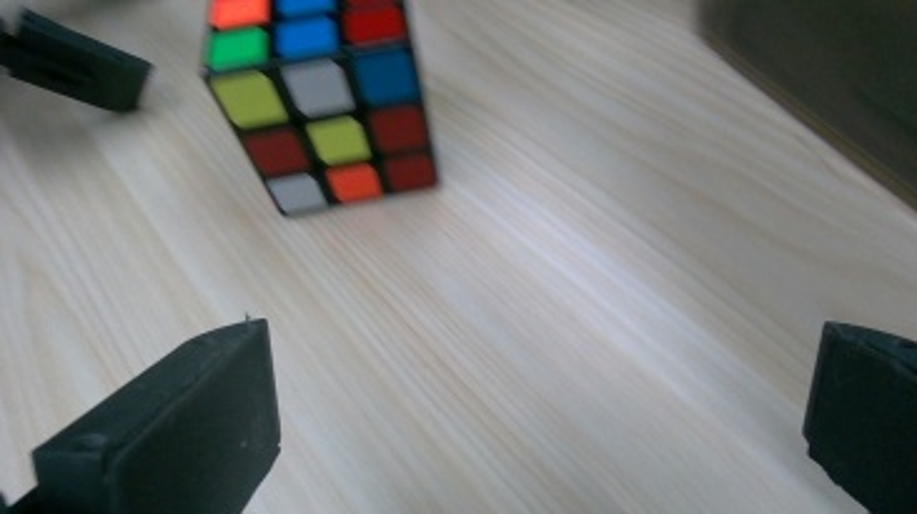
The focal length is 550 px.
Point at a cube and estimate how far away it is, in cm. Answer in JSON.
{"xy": [316, 104], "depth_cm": 15.3}
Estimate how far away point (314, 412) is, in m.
0.150
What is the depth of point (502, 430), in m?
0.145
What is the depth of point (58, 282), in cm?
17.7
